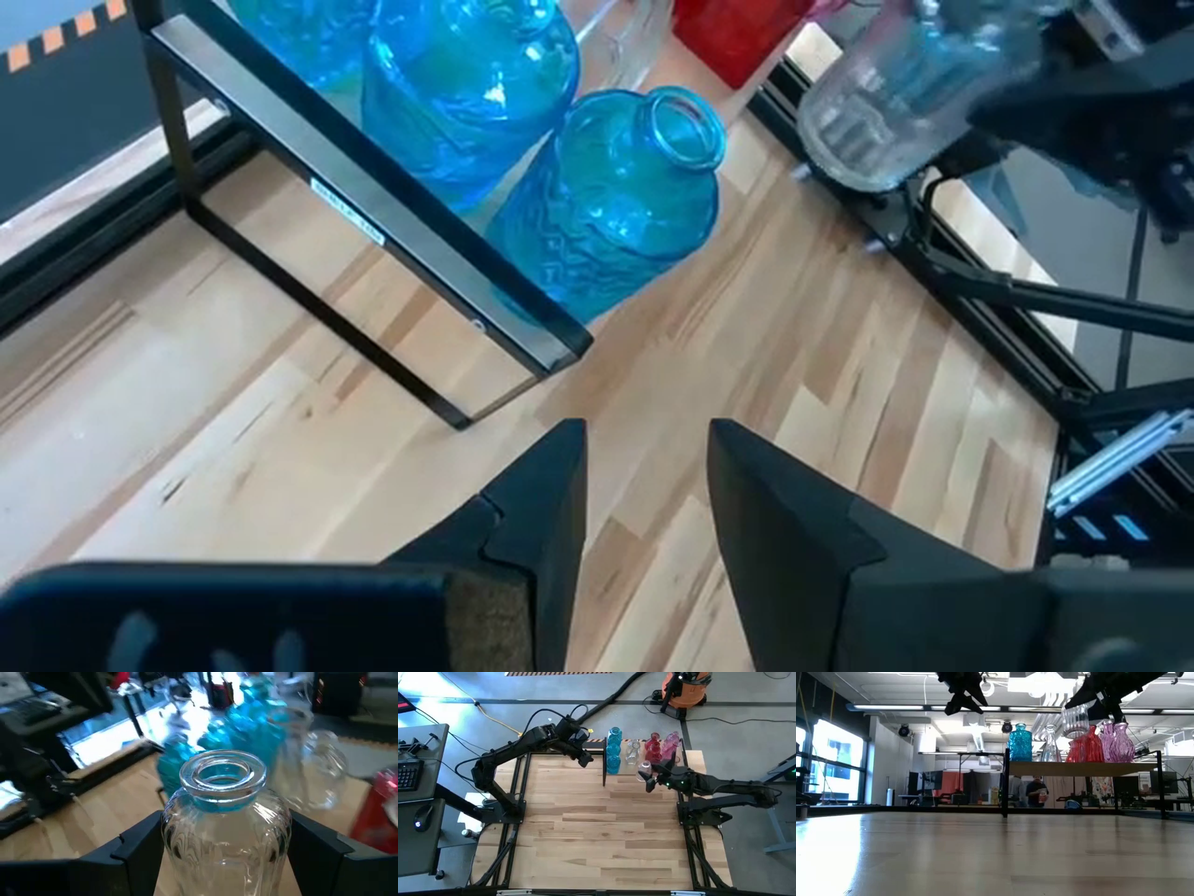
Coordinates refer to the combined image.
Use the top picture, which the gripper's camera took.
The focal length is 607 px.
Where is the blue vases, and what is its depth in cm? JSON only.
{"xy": [625, 196], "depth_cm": 18.5}
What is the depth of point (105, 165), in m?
0.325
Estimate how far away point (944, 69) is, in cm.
22.6
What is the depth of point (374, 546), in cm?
34.0
